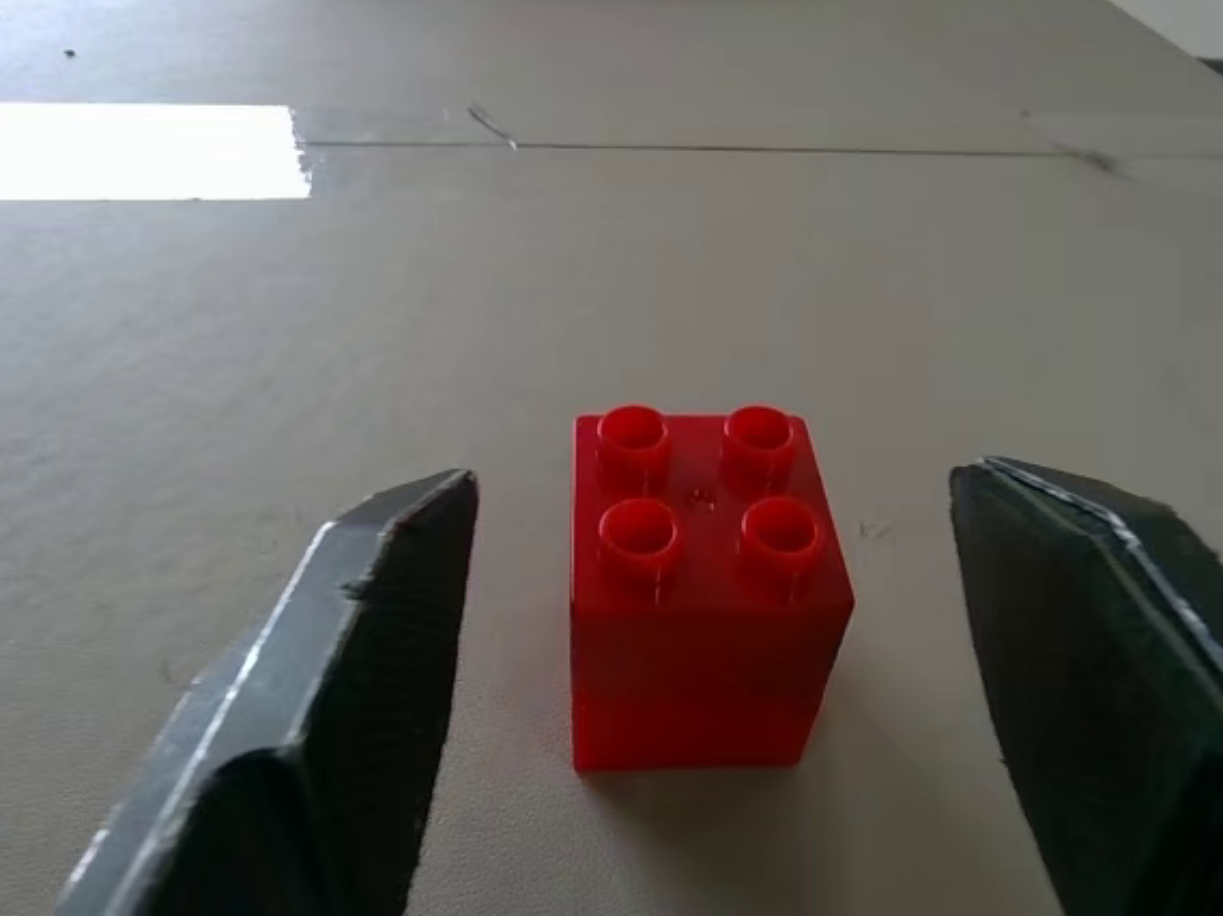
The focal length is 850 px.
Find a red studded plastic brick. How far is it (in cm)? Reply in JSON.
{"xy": [710, 588], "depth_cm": 9.5}
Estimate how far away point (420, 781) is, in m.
0.08
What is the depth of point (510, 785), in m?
0.11
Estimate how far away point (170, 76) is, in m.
0.26
